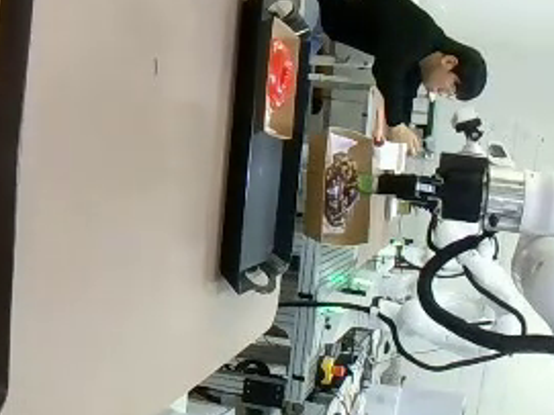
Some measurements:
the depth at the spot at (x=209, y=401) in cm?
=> 272.9 centimetres
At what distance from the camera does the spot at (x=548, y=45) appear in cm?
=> 473.3 centimetres
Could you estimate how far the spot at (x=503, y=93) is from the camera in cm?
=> 475.0 centimetres
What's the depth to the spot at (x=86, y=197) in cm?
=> 56.3 centimetres
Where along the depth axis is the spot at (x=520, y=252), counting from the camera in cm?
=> 97.2 centimetres
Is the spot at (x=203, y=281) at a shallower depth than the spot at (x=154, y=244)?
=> no
